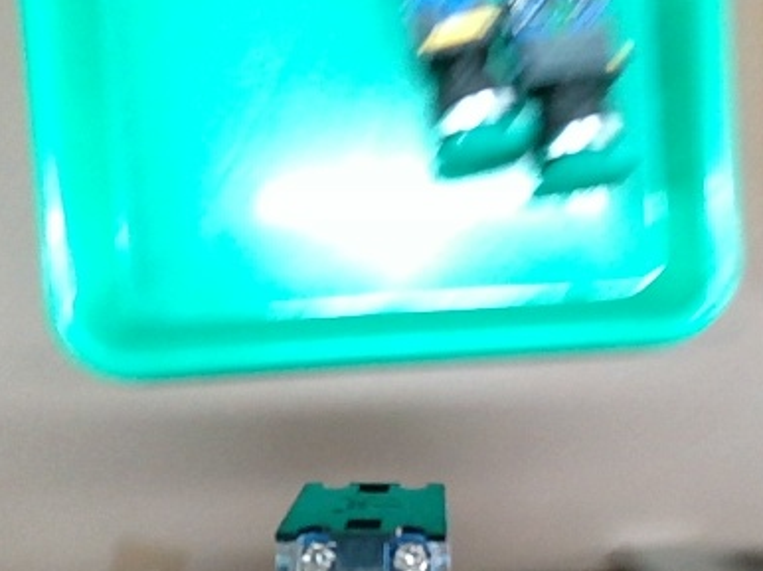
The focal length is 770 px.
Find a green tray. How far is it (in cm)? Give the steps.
Location: (250, 210)
Opposite edges: (34, 135), (731, 103)
Apparent size = sqrt((731 - 34)**2 + (135 - 103)**2) = 698 px
True size ~ 25.4 cm
Distance from the camera = focal length * true size / apparent size = 770 * 25.4 / 698 = 28.0 cm
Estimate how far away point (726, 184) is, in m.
0.282
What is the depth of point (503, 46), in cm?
27.3
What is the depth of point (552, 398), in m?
0.309
